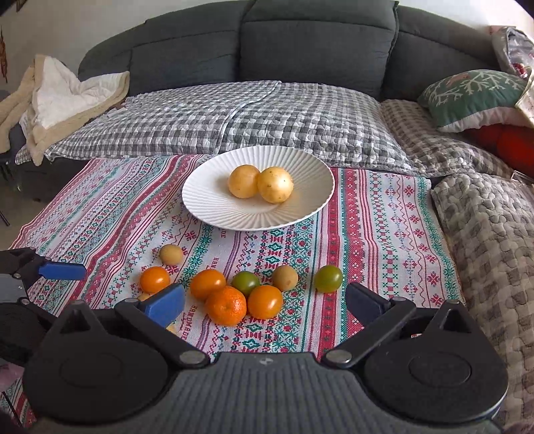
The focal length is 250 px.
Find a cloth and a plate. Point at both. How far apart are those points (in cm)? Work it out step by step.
Cloth: at (113, 216), depth ≈ 36.8 cm
Plate: at (206, 196), depth ≈ 34.8 cm
Gap across the image ≈ 17.6 cm
Depth gap = 36.8 - 34.8 = 2.0 cm
Total distance = √(gap across the image² + depth gap²) = √(17.6² + 2.0²) = 17.7 cm
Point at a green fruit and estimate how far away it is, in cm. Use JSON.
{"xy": [245, 280], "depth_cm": 24.3}
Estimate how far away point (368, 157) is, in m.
0.39
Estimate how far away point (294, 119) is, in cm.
47.0
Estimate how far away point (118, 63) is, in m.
0.92
